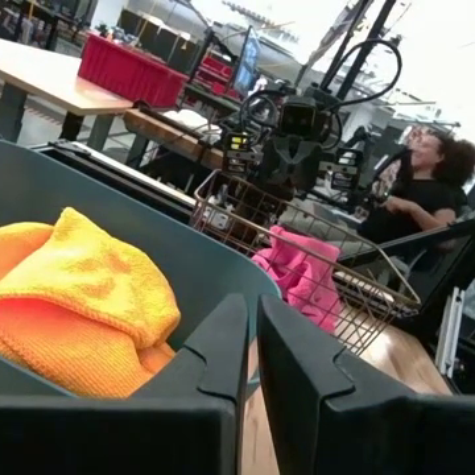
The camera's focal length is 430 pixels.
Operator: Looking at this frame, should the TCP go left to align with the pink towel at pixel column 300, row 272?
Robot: no
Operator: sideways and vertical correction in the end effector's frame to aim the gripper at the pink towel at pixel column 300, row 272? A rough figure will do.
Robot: right by 4 inches / down by 6 inches
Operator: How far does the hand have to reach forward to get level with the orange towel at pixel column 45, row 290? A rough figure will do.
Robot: 5 inches
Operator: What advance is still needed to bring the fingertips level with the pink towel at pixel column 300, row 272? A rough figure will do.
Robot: 16 inches
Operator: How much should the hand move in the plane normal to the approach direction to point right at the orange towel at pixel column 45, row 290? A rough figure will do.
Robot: left by 4 inches / down by 2 inches
